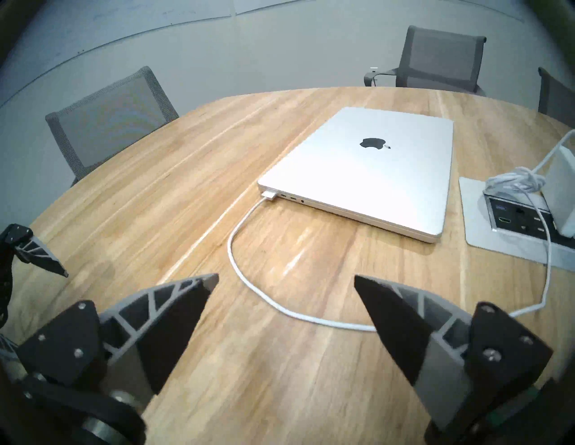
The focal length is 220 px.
1. Of the two, the closed MacBook at (373, 173) and the spot at pixel (107, 112), which one is farther back?
A) the closed MacBook at (373, 173)
B) the spot at pixel (107, 112)
B
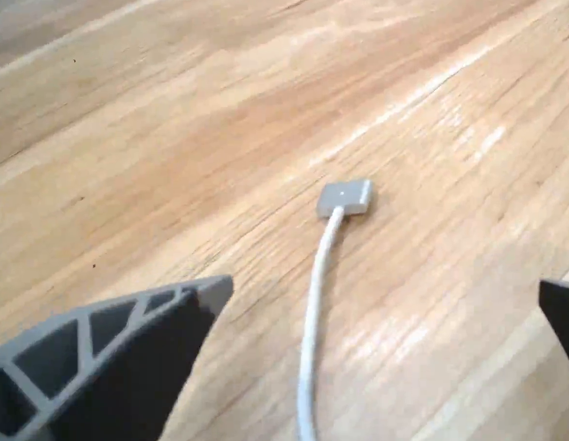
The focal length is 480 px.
2. Of the two, the table at (440, 241) and the spot at pixel (207, 5), which one is farther back?
A) the table at (440, 241)
B) the spot at pixel (207, 5)
B
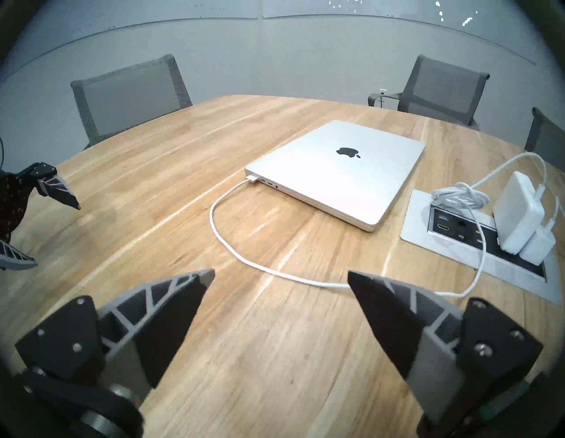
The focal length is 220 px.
3. Of the two, the spot at pixel (455, 171) and the spot at pixel (448, 217), which one is farther back?
A) the spot at pixel (455, 171)
B) the spot at pixel (448, 217)
A
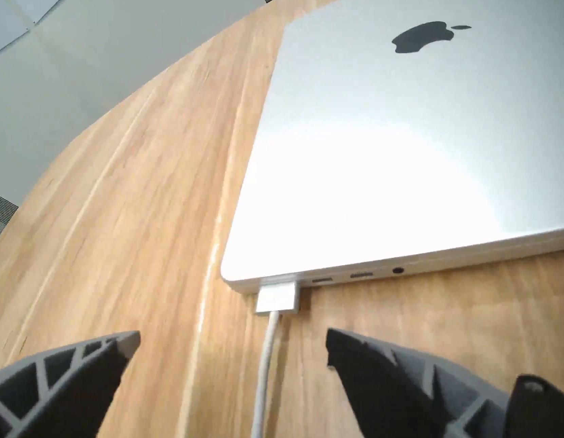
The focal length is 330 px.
4. Of the two, the spot at pixel (310, 424) and the spot at pixel (163, 102), which one is farther back?
A) the spot at pixel (310, 424)
B) the spot at pixel (163, 102)
B
